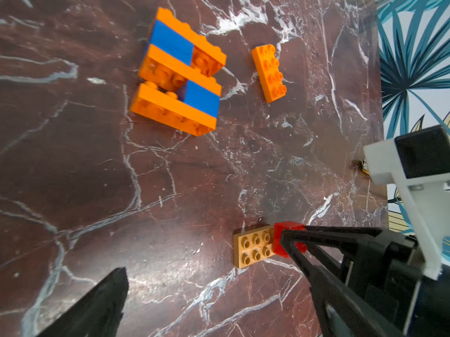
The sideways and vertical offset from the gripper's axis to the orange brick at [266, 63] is 2.4 inches to the right and 3.6 inches up.
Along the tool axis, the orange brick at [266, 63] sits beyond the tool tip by 7.9 inches.
